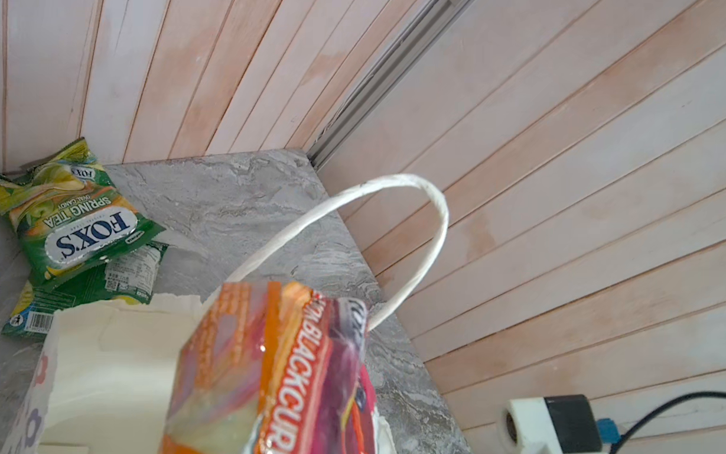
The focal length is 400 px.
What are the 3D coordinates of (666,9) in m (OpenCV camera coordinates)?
(0.338, -0.230, 0.590)

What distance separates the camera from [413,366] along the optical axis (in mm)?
719

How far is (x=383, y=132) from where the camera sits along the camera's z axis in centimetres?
78.8

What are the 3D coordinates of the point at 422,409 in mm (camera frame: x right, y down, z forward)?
(96, 289, 679)

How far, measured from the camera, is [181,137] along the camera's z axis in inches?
21.52

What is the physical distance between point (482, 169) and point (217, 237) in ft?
1.44

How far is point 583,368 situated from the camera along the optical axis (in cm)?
68.8

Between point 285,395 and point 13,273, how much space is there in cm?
44.4

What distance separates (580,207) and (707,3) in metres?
0.23

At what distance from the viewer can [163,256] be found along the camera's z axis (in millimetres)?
478

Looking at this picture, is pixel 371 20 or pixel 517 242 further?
pixel 517 242

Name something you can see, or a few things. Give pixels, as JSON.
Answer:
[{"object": "white paper bag", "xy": [97, 380]}]

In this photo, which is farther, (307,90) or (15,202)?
(307,90)

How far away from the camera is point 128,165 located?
50.7 centimetres

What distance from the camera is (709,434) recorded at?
0.62 meters

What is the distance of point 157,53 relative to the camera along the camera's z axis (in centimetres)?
41.9

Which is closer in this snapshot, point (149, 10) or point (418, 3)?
point (149, 10)

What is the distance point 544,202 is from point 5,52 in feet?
2.28
